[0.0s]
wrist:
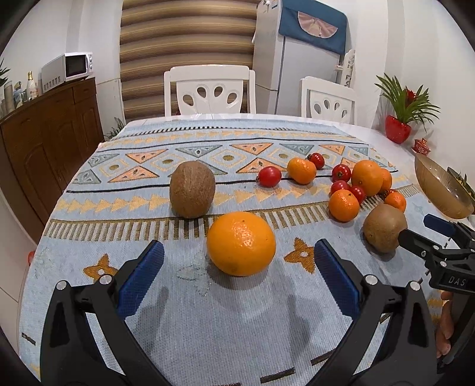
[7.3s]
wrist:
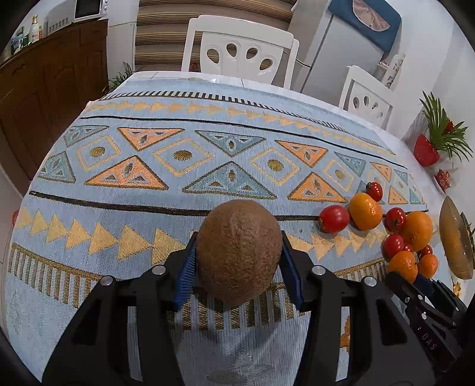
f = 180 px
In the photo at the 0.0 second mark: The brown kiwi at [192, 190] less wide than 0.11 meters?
yes

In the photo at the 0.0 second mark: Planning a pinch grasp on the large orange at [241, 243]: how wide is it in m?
0.054 meters

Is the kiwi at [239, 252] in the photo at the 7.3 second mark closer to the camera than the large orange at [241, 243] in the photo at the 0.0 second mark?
yes

